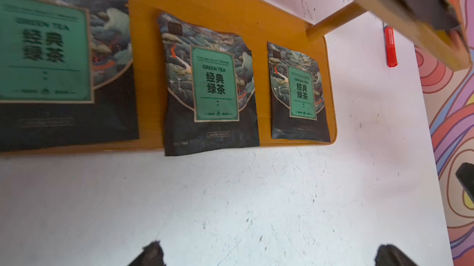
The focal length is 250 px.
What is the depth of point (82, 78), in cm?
12.9
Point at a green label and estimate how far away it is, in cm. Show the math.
Position in the image: (40, 54)
Opposite edges: (41, 101), (42, 2)
Apparent span = sqrt((42 - 41)^2 + (101 - 2)^2) = 99 px
True span: about 4.8 cm
Depth = focal length * true span / apparent span = 250 * 4.8 / 99 = 12.1 cm
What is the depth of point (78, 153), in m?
0.13
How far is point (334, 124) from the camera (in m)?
0.29
